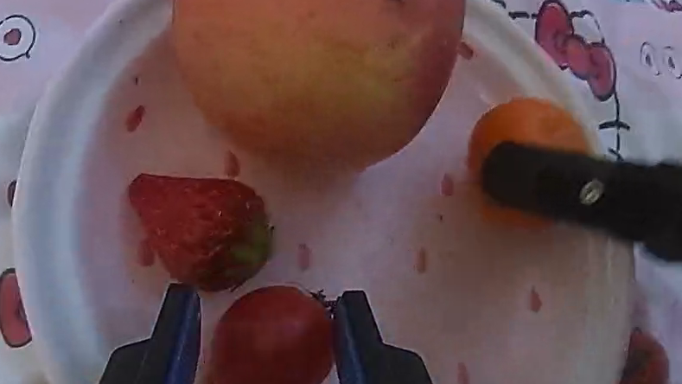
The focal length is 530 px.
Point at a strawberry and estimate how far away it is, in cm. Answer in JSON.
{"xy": [205, 231], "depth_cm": 12.9}
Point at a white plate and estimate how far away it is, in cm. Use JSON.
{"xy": [62, 169], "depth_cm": 13.4}
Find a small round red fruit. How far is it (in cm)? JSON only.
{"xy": [274, 348], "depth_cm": 12.1}
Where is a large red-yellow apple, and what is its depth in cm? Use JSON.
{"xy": [319, 17], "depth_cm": 10.9}
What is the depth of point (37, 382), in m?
0.121
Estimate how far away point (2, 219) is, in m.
0.137
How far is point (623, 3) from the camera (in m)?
0.215
